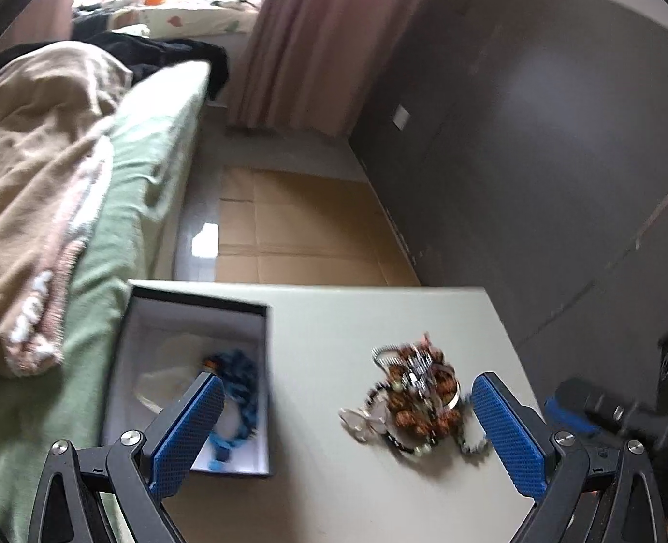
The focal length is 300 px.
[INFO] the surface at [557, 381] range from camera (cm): 52.3
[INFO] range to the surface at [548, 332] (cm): 56.7
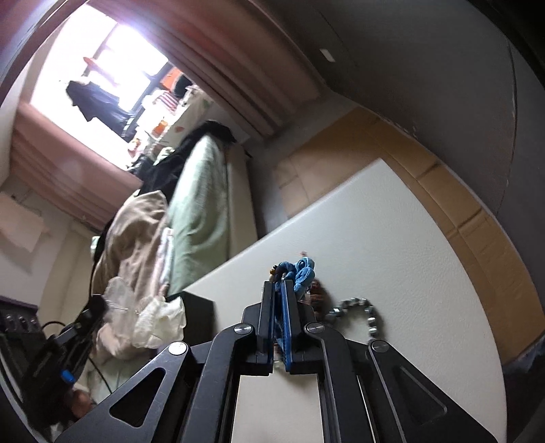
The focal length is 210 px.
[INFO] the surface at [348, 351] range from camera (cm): 6.3
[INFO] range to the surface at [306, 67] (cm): 109.2
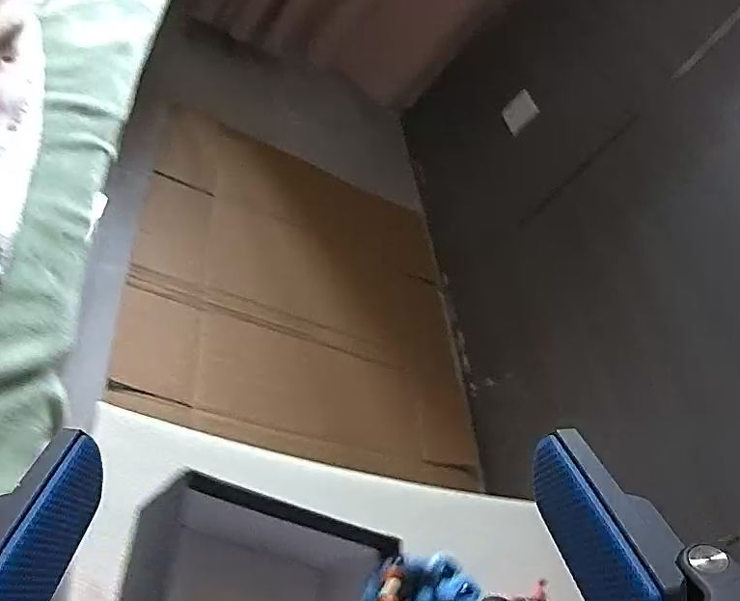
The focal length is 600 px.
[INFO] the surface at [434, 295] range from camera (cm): 132.0
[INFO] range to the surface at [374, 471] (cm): 92.8
